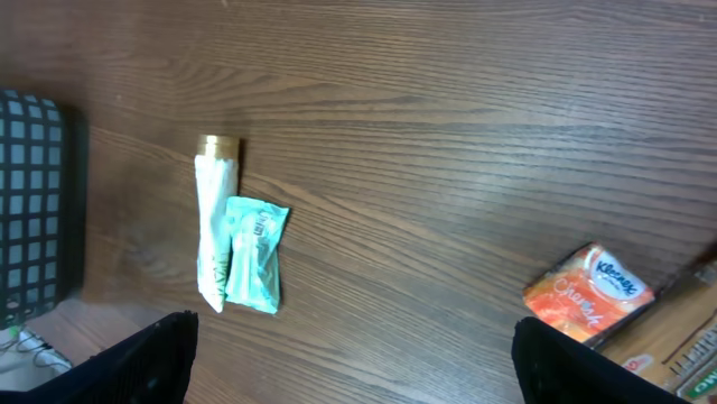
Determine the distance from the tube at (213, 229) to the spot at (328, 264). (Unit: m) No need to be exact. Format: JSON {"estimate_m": 0.14}
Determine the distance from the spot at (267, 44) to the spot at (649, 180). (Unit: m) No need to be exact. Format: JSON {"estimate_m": 0.40}
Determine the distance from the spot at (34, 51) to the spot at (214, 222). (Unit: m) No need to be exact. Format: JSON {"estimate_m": 0.58}
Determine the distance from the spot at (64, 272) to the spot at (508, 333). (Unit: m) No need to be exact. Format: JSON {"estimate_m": 0.67}
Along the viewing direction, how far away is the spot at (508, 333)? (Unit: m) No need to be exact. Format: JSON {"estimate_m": 0.32}
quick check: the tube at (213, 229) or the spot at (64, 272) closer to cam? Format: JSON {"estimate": "tube at (213, 229)"}
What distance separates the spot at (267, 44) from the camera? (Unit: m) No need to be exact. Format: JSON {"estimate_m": 0.43}
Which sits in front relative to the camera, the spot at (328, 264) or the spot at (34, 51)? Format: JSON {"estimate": "spot at (328, 264)"}
